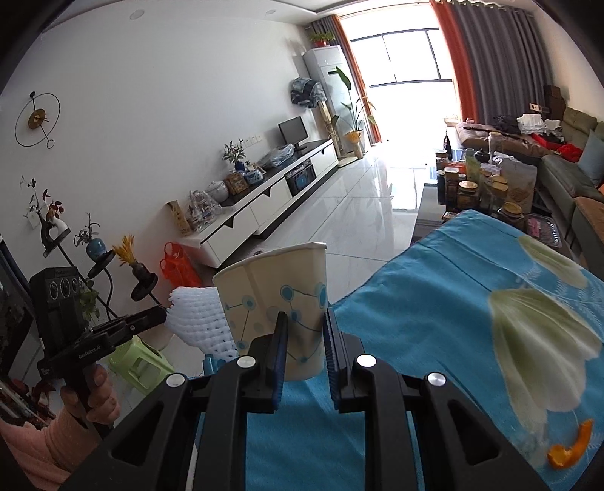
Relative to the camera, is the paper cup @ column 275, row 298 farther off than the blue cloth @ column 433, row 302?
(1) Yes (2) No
(2) No
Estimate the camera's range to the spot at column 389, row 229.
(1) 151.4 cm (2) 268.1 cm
(1) 151.4 cm
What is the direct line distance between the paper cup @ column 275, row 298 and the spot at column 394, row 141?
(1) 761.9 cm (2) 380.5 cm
(2) 380.5 cm
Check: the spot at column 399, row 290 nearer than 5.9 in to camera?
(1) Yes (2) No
(2) No
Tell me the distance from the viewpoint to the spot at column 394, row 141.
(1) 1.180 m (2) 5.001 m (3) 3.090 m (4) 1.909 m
(3) 3.090 m
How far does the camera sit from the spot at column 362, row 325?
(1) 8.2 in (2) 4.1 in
(1) 8.2 in
